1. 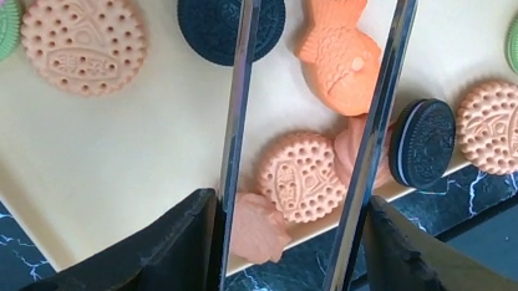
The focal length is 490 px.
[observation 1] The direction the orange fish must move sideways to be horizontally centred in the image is left.
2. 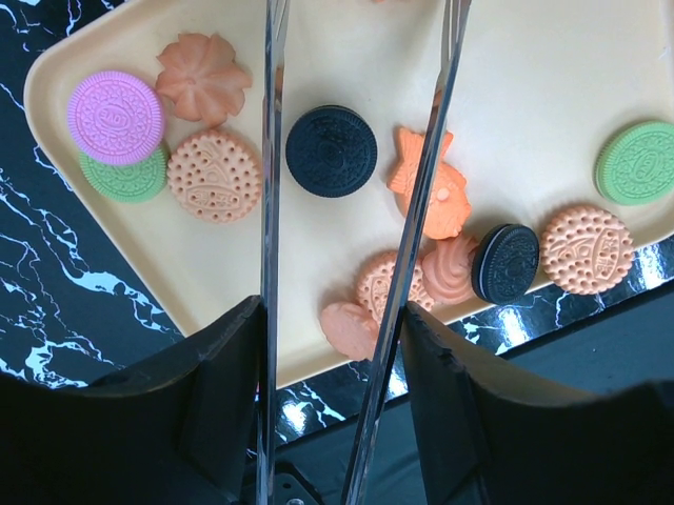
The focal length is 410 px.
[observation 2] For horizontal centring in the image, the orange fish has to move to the left.
